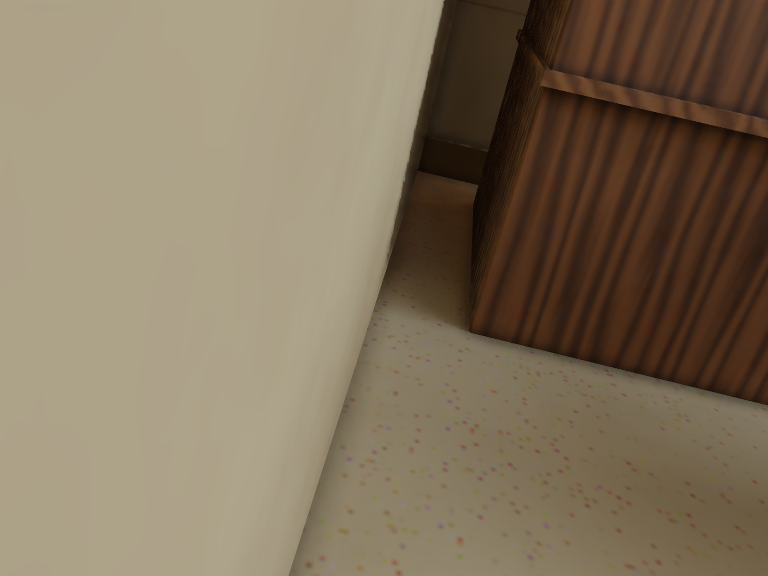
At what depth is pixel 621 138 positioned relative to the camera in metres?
1.073

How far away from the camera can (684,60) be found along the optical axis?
1006 millimetres

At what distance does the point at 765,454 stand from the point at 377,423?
0.706 meters

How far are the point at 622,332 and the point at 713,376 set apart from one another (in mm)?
208

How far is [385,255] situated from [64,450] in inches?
44.70

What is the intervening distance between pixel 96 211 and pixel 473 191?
81.25 inches

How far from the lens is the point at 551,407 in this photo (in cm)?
111.3

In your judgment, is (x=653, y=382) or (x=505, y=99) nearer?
(x=653, y=382)

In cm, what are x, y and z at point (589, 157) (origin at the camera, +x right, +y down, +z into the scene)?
(35.8, -22.7, 109.4)

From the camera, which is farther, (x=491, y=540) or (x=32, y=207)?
(x=491, y=540)

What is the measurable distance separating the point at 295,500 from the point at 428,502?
0.330 meters

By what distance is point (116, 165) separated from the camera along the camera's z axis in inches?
4.12

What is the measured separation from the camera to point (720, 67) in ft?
3.292

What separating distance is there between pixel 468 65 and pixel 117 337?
208.3 centimetres

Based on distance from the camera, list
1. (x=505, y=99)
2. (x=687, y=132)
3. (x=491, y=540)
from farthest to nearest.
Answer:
(x=505, y=99), (x=687, y=132), (x=491, y=540)

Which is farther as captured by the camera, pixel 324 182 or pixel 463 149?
pixel 463 149

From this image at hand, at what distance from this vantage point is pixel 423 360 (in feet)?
3.818

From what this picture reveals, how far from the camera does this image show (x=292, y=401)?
0.394 m

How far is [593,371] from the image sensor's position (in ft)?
4.097

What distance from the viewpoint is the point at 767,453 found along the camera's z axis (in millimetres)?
1121

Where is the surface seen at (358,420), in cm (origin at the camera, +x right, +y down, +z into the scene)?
(-4.0, 20.7, 98.1)

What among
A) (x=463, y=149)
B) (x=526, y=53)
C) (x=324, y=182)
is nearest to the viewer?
(x=324, y=182)

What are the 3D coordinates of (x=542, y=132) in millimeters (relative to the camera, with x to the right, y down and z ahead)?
(274, -269, 1086)
